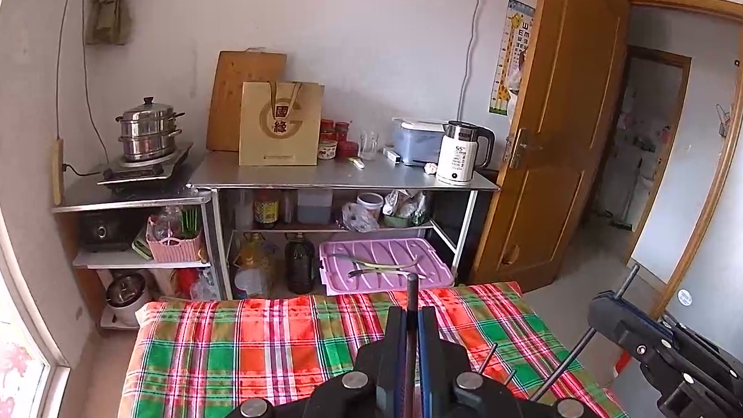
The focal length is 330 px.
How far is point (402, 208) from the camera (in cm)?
160.0
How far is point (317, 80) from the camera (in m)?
1.301
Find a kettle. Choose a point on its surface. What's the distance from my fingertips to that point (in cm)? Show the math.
Where the fingertips would meet: at (413, 316), depth ≈ 13.1 cm
Kettle: at (457, 155), depth ≈ 122.9 cm
Forward = object depth - fingertip depth = 122.9 - 13.1 = 109.8 cm
Right of the fingertips ≈ 16.9 cm
Down from the fingertips ≈ -32.7 cm
Distance = √(forward² + right² + down²) = √(109.8² + 16.9² + (-32.7)²) = 115.8 cm
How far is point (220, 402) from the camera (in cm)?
34.7
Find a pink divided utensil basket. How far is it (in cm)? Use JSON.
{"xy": [172, 249], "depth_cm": 92.7}
